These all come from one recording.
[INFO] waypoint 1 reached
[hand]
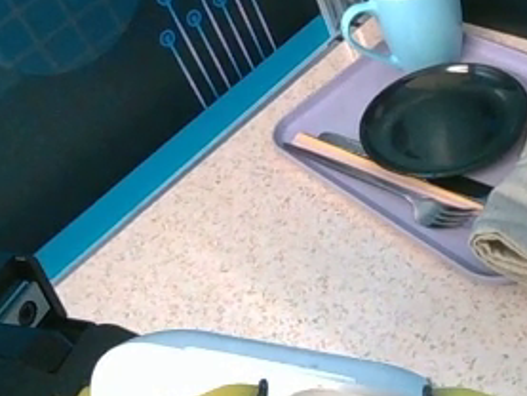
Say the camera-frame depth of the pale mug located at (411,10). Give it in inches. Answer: 25.6
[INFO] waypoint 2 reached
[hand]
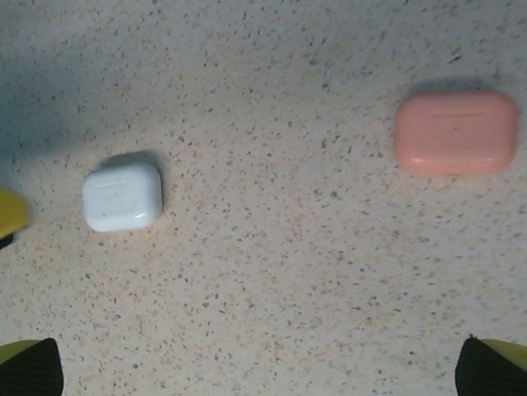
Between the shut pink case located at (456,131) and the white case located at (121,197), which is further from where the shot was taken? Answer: white case
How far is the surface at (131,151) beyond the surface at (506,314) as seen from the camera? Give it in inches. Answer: 3.0
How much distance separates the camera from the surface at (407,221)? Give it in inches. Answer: 9.4
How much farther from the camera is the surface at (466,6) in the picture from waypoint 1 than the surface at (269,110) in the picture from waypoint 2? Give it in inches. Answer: 18.8
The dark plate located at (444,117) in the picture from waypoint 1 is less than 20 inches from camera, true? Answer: no
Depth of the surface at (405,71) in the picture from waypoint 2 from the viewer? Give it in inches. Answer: 9.7
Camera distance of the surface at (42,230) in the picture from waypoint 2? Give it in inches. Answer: 12.5
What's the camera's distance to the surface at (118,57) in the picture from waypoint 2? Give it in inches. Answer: 12.1
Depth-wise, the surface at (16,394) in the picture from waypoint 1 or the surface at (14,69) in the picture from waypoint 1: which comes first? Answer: surface at (16,394) in the picture from waypoint 1
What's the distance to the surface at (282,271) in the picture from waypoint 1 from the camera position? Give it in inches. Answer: 24.3
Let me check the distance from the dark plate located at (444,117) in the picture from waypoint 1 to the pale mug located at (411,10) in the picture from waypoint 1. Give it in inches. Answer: 3.9
